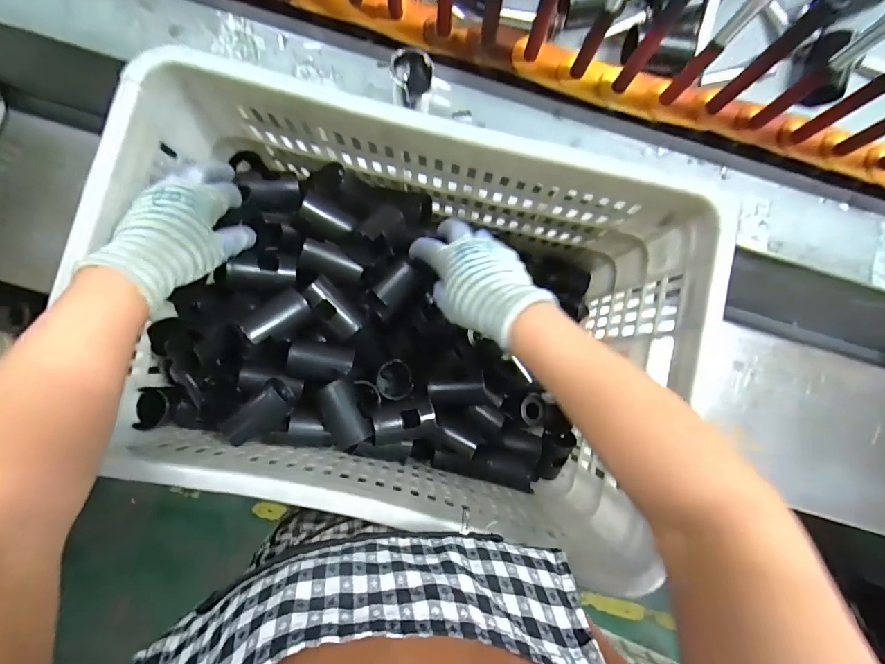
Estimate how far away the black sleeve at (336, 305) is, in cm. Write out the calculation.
Opposite edges: (311, 282), (355, 334)
Actual size ≈ 7.3 cm
Apparent size = √((355 − 311)² + (334 − 282)²) = 68 px
Focal length ≈ 420 px
Distance from the camera = focal length × actual size ÷ apparent size = 420 × 7.3 ÷ 68 = 45.1 cm
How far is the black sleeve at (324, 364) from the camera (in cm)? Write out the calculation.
Opposite edges: (287, 356), (352, 367)
Actual size ≈ 7.1 cm
Apparent size = √((352 − 287)² + (367 − 356)²) = 66 px
Distance from the camera = focal length × actual size ÷ apparent size = 420 × 7.1 ÷ 66 = 45.2 cm
